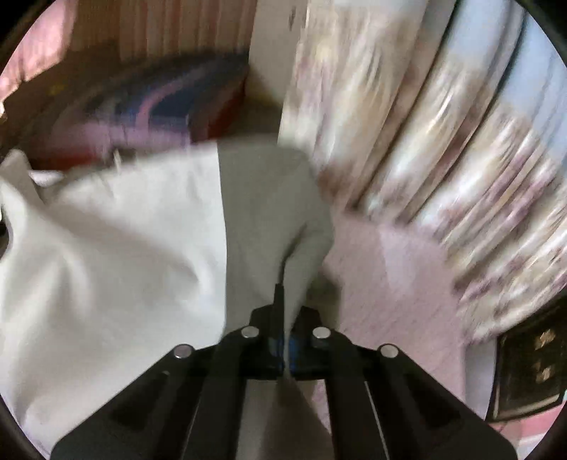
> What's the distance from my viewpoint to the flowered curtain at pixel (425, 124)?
Estimated at 6.7 inches.
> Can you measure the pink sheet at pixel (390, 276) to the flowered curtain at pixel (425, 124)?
The distance is about 6.9 inches.
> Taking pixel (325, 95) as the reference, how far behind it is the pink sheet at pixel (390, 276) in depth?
It's 1.2 inches farther away.
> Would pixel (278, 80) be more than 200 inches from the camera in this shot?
No.
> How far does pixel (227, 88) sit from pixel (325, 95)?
roughly 56.6 inches
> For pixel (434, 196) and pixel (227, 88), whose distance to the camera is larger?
Pixel (227, 88) is further away.
